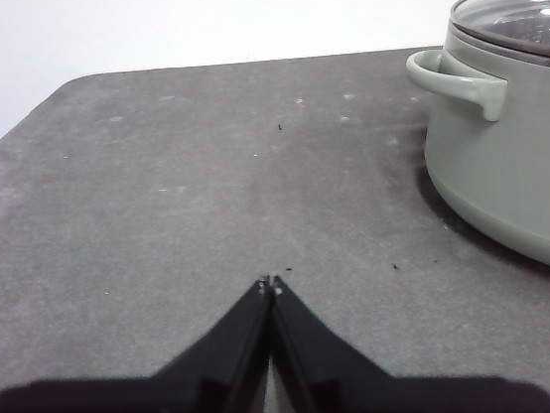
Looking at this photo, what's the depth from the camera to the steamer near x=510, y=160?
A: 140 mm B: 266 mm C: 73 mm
B
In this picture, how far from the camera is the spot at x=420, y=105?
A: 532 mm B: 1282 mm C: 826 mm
A
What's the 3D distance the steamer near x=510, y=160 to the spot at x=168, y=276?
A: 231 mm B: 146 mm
A
